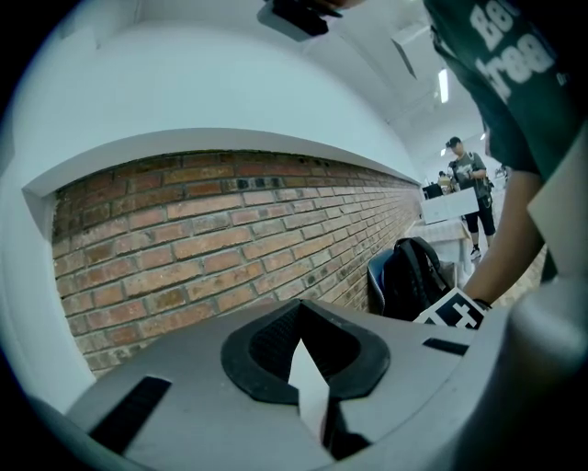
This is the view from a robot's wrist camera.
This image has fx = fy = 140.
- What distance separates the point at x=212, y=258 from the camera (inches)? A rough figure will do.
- Somewhere near 14 inches.
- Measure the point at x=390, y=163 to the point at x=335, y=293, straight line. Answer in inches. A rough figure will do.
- It comes to 54 inches.
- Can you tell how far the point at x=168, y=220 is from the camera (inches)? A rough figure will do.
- About 12 inches.
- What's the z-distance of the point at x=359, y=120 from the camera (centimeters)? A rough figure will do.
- 96 centimeters or so.
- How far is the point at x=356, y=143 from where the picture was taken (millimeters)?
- 735 millimeters.
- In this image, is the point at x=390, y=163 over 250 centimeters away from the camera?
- No.
